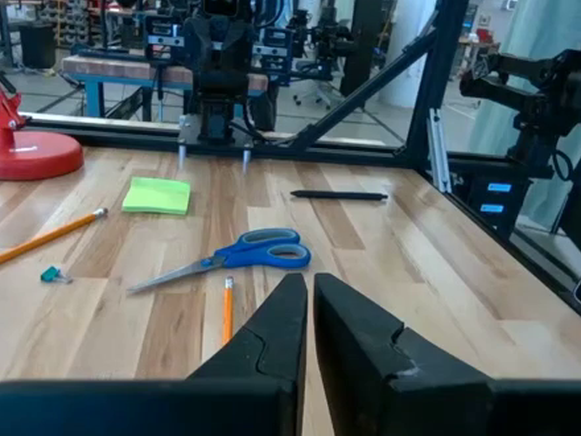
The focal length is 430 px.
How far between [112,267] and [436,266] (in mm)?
338

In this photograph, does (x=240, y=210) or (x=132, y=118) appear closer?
(x=240, y=210)

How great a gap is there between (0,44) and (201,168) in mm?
6114

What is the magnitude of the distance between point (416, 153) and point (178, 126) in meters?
0.44

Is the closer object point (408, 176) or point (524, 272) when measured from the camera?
point (524, 272)

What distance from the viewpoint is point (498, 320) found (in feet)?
1.30

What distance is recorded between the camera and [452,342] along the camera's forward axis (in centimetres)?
36.1

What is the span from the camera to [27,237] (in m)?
0.42

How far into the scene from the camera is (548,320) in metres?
0.41

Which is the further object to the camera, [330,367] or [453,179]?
[453,179]

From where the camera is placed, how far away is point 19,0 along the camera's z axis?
15.932ft

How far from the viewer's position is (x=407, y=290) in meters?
0.42

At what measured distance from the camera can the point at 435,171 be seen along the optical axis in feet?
2.36

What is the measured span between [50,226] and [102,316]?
0.17 metres

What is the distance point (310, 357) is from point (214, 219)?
0.24 meters

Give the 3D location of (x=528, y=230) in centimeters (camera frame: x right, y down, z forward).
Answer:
(152.0, 8.0, 276.0)

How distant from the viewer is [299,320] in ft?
0.26

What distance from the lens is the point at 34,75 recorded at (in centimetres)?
511.1

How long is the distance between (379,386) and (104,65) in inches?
70.60

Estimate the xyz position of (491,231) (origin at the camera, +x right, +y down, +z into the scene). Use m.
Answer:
(0.266, 0.018, 0.572)

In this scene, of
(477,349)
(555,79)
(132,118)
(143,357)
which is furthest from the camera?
(132,118)

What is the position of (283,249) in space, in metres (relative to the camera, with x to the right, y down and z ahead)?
(-0.008, 0.033, 0.451)

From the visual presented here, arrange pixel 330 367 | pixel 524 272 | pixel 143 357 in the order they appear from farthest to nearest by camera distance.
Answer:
pixel 524 272
pixel 143 357
pixel 330 367
